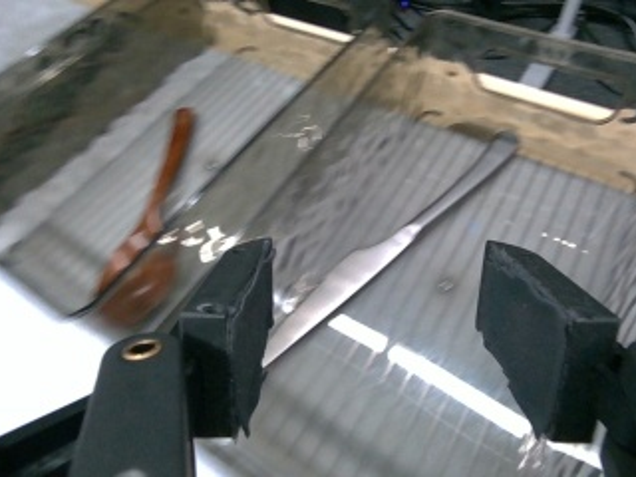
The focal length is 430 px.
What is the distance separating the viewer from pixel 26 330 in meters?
0.257

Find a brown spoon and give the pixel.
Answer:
[148,239]

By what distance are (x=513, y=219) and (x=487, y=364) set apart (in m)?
0.092

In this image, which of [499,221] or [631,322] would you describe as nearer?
[631,322]

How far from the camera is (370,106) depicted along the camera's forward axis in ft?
0.780

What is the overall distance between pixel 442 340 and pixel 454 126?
0.158 meters

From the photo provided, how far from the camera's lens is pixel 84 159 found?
12.49 inches

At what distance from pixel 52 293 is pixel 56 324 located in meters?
0.023

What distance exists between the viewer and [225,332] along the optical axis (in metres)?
0.069

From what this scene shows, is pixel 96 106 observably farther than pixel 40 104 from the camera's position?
Yes

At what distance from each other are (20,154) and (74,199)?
1.66 inches

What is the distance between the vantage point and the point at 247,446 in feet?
0.679

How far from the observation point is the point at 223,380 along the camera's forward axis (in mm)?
71

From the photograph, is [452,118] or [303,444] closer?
[303,444]

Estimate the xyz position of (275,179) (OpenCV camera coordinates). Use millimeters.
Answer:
(-23, -33, 243)

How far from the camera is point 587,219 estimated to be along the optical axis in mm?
249

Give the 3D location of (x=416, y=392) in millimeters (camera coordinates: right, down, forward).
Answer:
(48, 75, 209)

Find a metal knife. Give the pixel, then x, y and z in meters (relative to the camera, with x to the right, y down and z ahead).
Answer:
(428, 225), at (0.067, -0.008, 0.259)

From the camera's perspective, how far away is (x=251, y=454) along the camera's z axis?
20.4cm
